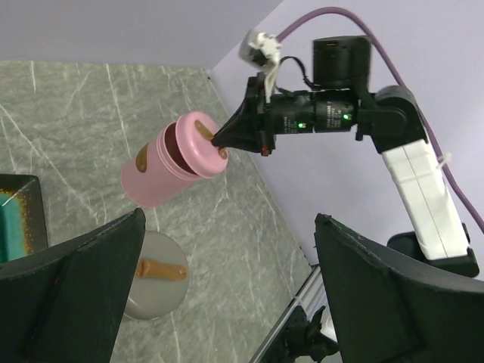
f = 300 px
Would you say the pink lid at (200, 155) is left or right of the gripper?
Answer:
Confirmed: left.
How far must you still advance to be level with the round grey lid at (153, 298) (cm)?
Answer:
Something like 3.3 cm.
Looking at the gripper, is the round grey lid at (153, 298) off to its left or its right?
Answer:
The answer is left.
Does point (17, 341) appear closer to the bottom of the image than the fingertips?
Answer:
Yes.
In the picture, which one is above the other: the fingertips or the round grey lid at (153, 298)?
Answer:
The fingertips appear above the round grey lid at (153, 298) in the picture.
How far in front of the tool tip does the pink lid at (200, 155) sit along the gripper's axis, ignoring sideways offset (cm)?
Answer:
23.0 cm more.
